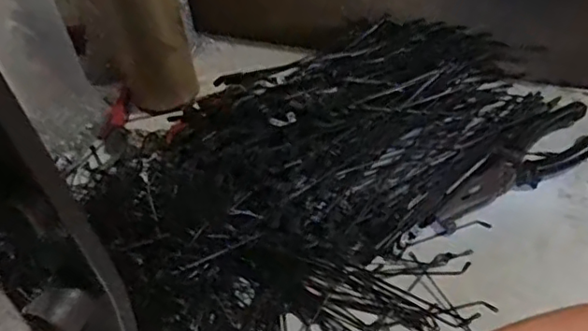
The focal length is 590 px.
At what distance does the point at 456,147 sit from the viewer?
483 mm

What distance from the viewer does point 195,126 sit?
1.686 feet

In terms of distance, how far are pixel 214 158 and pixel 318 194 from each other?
0.088 metres

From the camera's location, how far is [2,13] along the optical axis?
1.503ft

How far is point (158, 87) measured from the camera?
0.566 m

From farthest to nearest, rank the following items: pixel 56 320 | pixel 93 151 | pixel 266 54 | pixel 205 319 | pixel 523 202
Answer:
pixel 266 54 > pixel 93 151 > pixel 523 202 > pixel 205 319 > pixel 56 320

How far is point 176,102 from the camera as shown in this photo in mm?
581

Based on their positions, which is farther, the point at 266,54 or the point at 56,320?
the point at 266,54

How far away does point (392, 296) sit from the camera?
1.320 ft

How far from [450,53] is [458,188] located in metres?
0.137

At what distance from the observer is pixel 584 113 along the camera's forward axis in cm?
49.9

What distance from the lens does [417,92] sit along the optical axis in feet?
1.636

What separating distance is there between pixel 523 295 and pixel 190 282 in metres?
0.223

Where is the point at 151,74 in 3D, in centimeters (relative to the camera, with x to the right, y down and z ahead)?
(-12.9, -8.3, 55.4)

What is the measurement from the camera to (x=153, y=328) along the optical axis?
0.379m

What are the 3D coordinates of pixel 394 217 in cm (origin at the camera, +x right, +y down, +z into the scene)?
(7.5, 3.9, 44.1)

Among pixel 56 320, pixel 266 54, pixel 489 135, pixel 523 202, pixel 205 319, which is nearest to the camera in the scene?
pixel 56 320

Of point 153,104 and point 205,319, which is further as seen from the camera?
point 153,104

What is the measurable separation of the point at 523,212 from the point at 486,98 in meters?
0.118

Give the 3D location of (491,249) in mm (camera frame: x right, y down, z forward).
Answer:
(143, 61, 423)

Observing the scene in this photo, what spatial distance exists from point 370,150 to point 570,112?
0.187m

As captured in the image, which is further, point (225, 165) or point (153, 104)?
point (153, 104)

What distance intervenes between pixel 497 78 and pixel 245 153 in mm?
247
